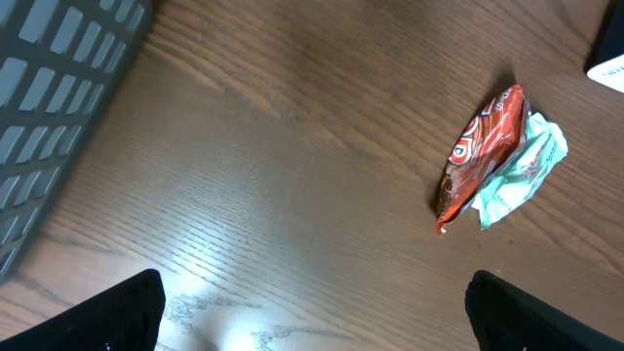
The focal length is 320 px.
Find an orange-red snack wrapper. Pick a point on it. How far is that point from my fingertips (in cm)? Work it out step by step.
Where the fingertips would meet: at (311, 288), depth ≈ 9.5 cm
Orange-red snack wrapper: at (492, 139), depth ≈ 31.1 cm
Forward = object depth - fingertip depth = 31.1 - 9.5 = 21.6 cm
Right of the fingertips ≈ 17.7 cm
Down from the fingertips ≈ -7.0 cm
Total distance = sqrt(forward^2 + right^2 + down^2) = sqrt(21.6^2 + 17.7^2 + (-7.0)^2) = 28.8 cm
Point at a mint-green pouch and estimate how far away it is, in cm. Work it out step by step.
Location: (508, 188)
Edge pixels: (482, 228), (556, 124)
Span in pixels = sqrt((556 - 482)^2 + (228 - 124)^2) = 128 px
True span ≈ 12.5 cm
Depth = focal length * true span / span in pixels = 320 * 12.5 / 128 = 31.2 cm
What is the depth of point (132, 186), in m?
0.300
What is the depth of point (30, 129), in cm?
21.2
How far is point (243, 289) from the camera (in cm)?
32.2
